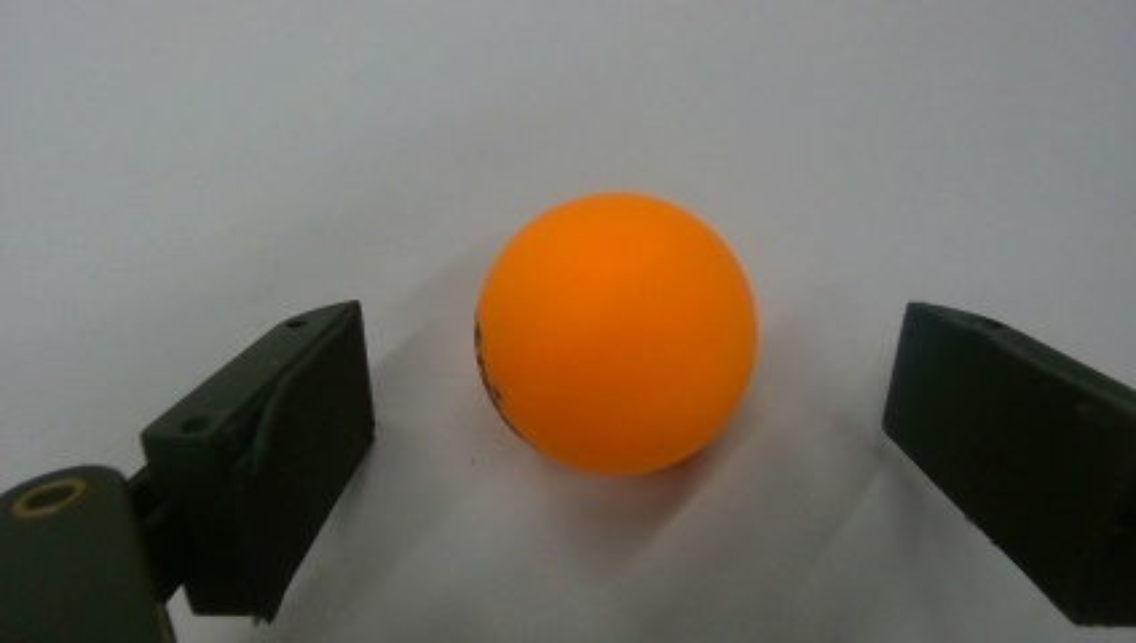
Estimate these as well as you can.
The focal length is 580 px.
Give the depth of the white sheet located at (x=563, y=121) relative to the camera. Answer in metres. Approximately 0.133 m.
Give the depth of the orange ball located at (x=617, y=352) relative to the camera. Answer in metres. Approximately 0.073 m.
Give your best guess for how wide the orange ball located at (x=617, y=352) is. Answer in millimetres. Something like 38 mm.
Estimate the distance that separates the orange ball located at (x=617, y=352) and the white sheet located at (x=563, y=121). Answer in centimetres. They're about 7.8 cm apart.
